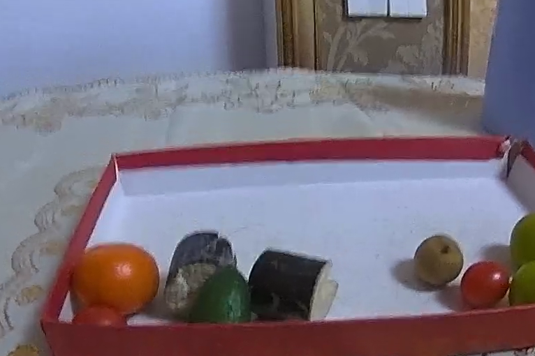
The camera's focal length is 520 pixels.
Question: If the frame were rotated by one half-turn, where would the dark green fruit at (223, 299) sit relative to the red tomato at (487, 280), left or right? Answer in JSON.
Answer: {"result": "right"}

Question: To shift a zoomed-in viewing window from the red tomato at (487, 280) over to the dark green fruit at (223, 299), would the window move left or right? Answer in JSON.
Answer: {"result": "left"}

